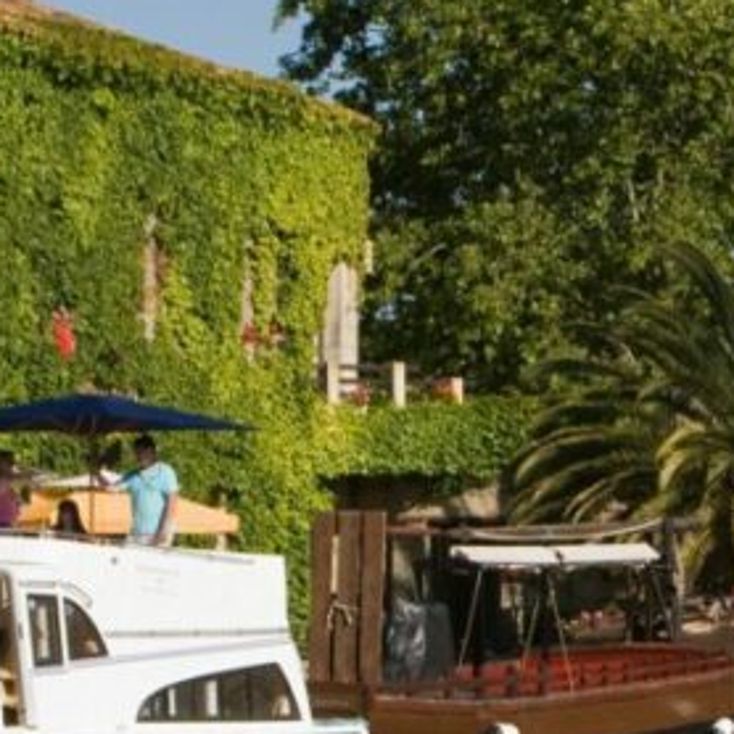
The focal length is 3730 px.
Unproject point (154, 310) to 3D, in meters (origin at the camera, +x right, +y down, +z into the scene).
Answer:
(-2.47, -0.66, 43.27)

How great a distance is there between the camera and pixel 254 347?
45550 mm

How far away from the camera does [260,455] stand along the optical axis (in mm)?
45011

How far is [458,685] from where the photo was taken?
3478cm

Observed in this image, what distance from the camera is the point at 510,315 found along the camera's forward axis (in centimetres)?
5948

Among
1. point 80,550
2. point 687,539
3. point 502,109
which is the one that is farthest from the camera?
point 502,109

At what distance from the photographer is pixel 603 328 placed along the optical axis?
1864 inches

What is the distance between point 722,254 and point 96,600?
105 ft

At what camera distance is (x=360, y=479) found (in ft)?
162

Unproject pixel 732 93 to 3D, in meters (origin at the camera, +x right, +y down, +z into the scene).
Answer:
(5.65, -4.22, 57.76)

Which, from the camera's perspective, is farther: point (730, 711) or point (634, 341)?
point (634, 341)

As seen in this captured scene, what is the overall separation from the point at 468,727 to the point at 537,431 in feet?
49.0

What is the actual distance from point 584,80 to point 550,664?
76.7 ft

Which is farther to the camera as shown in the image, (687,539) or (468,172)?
(468,172)

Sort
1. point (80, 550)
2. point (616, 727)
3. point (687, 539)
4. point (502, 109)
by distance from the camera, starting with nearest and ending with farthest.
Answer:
point (80, 550), point (616, 727), point (687, 539), point (502, 109)

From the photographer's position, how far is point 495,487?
49.3m

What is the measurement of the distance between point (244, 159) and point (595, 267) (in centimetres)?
1498

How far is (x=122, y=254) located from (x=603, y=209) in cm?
1828

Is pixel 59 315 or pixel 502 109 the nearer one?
pixel 59 315

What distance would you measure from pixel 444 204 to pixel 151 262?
20.6 meters

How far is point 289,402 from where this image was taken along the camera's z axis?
1814 inches

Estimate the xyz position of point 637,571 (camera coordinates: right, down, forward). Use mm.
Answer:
(3075, 2324, 42318)

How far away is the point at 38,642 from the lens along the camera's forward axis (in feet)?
84.6
